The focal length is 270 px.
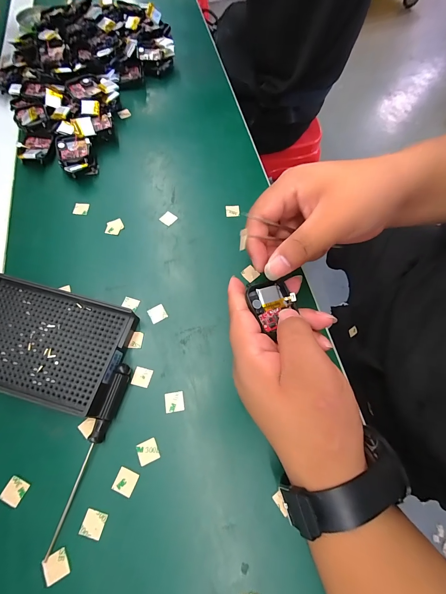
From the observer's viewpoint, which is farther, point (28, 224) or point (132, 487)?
point (28, 224)

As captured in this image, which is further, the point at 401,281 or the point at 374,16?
the point at 374,16

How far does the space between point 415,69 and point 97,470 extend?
2.503m

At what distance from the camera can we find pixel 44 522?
0.639 feet

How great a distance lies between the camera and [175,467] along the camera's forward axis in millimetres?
209

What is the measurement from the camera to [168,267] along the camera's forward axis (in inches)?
11.02

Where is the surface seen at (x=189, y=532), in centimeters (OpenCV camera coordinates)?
(-2.4, 16.9, 19.3)

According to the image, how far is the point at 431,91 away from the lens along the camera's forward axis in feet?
5.155

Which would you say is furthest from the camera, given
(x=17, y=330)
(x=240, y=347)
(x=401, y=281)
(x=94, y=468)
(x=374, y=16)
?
(x=374, y=16)

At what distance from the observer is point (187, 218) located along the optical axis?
1.002 feet

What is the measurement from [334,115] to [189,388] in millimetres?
1847

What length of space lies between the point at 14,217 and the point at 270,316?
0.302m

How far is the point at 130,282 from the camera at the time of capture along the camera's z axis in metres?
0.271

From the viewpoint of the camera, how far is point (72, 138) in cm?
32.7

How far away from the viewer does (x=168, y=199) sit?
315 millimetres

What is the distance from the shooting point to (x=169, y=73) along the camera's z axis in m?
0.410

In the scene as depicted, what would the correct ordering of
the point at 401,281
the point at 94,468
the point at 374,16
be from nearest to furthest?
the point at 94,468 → the point at 401,281 → the point at 374,16

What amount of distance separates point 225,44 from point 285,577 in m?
0.857

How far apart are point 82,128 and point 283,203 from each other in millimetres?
270

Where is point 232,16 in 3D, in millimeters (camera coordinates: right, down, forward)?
(22, -622, 599)

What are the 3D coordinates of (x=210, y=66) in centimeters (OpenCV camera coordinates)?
(-2.0, -36.2, 42.5)

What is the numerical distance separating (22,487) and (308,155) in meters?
0.960
